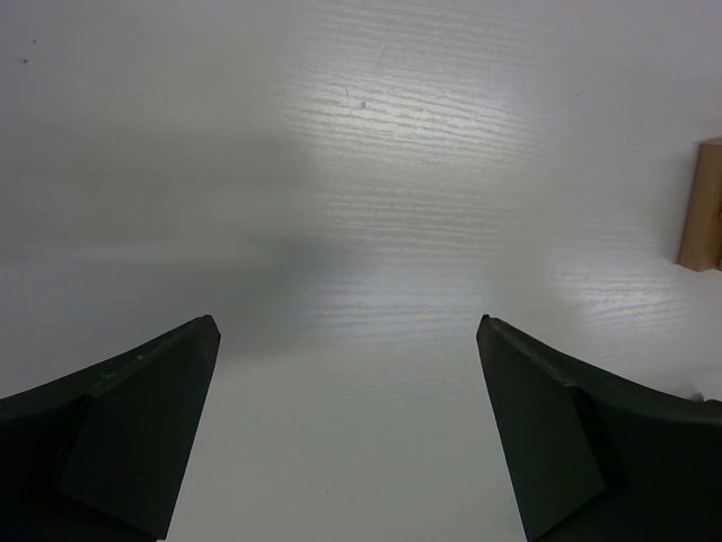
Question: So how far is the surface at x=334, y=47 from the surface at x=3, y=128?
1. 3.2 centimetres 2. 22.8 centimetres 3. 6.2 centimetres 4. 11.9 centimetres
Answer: 4

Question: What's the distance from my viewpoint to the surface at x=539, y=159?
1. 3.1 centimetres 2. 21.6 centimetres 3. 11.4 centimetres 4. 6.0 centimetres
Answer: 2

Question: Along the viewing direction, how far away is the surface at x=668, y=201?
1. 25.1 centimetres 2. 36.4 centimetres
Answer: 1

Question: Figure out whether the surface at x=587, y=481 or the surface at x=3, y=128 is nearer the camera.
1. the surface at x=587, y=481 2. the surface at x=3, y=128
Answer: 1

